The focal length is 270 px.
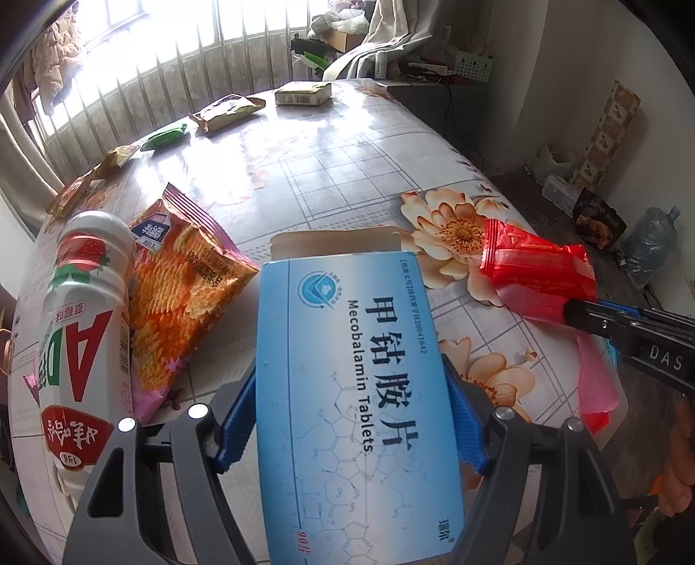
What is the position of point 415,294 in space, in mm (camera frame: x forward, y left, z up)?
(103, -28, -1)

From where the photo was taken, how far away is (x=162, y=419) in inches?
4.60

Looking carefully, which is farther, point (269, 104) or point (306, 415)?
point (269, 104)

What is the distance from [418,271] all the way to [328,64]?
1386 mm

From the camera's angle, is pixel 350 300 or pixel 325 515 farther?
pixel 350 300

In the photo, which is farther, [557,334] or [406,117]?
[406,117]

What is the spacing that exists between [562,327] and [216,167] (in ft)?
1.15

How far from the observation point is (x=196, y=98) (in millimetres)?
1362

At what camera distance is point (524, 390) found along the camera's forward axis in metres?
0.12

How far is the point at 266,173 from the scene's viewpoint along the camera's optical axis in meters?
0.23

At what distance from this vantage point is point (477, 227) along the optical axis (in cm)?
19.1

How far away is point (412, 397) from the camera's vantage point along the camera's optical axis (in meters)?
0.08

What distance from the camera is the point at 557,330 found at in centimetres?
14.4

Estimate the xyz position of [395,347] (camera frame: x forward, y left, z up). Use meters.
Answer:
(0.092, -0.018, -0.019)

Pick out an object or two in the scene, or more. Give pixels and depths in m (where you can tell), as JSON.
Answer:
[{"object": "green packet", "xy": [167, 135], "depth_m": 0.282}, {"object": "orange snack bag", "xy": [183, 296], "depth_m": 0.139}, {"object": "white strawberry drink bottle", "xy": [83, 339]}, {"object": "blue Mecobalamin tablet box", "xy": [356, 391], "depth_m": 0.084}, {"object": "floral table", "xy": [330, 174], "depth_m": 0.224}, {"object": "small box", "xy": [304, 94], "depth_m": 0.321}]

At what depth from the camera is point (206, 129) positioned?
292mm

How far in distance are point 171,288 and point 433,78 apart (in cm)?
103.3

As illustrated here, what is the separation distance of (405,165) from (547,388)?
22.3 cm
